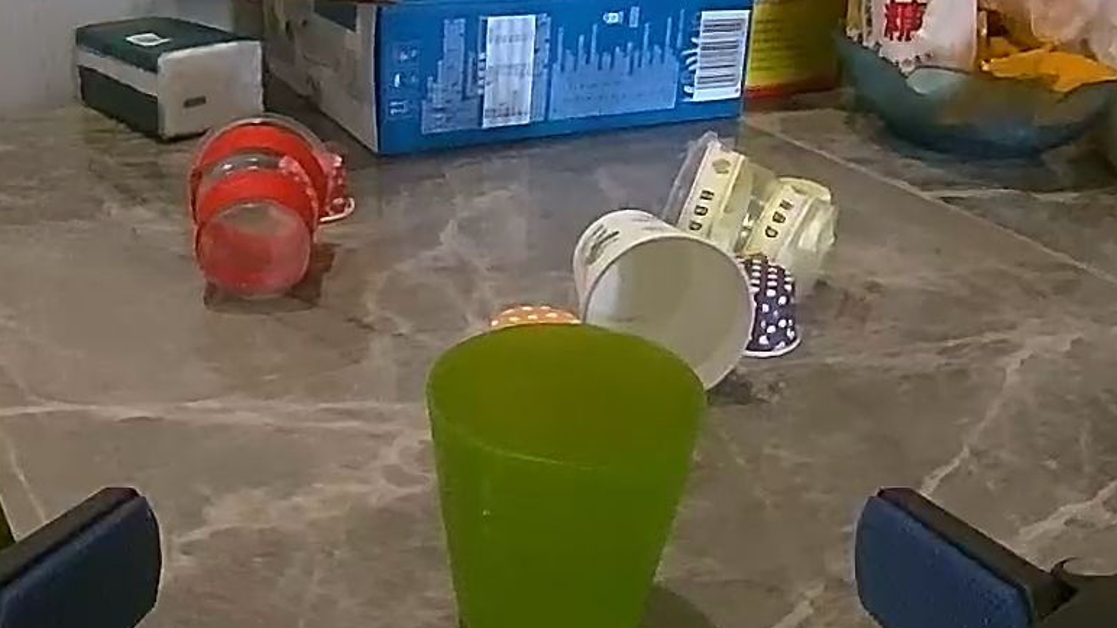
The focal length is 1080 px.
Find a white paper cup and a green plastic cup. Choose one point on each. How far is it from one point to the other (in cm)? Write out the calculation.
White paper cup: pixel (661, 285), depth ≈ 42.4 cm
Green plastic cup: pixel (605, 488), depth ≈ 25.9 cm
Offset in the image plane ≈ 5.8 cm
Depth offset = 42.4 − 25.9 = 16.5 cm
Distance = √(offset in the image plane² + depth offset²) = √(5.8² + 16.5²) = 17.5 cm
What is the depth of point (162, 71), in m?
0.705
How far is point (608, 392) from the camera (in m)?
0.304
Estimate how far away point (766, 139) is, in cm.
78.0
